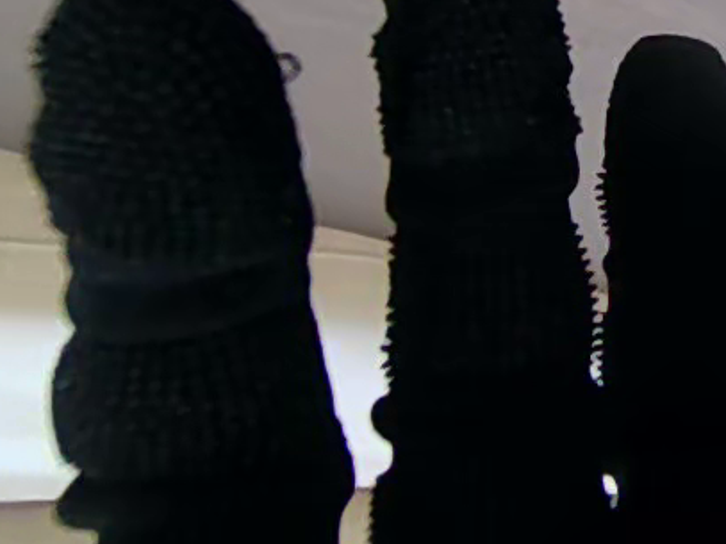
Depth of the surface at (495, 52) from the viewer? Use a full sentence.

The camera's distance to the surface at (495, 52) comes out to 8.0 cm.

Which is nearer in depth, the surface at (22, 416) or the surface at (627, 132)? Use a full sentence.

Between the surface at (22, 416) and the surface at (627, 132), the lens is nearest to the surface at (627, 132).

Which is farther away in this picture, the surface at (352, 36) or the surface at (181, 2)? Use a full sentence.

When the surface at (352, 36) and the surface at (181, 2) are compared by camera distance, the farther is the surface at (352, 36).

